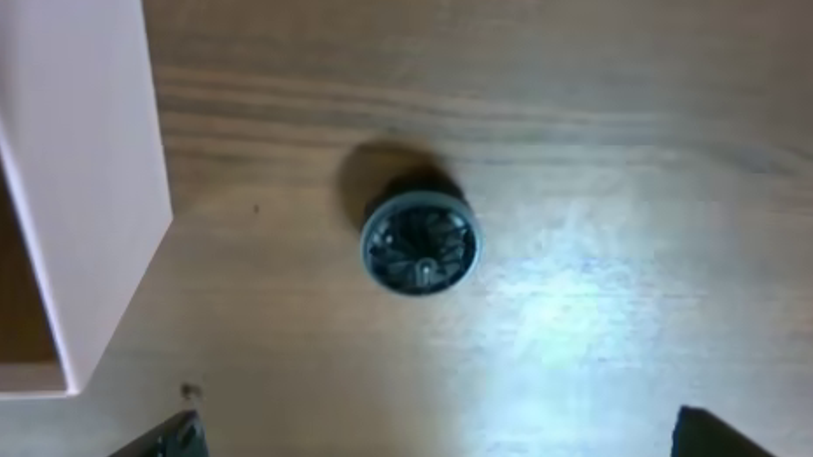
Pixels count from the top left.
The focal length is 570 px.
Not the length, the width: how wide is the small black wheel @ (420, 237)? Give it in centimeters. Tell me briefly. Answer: Edge to edge, the small black wheel @ (420, 237) spans 5.1 cm.
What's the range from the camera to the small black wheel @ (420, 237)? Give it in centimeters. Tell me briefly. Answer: Relative to the camera, the small black wheel @ (420, 237) sits at a depth of 23.7 cm.
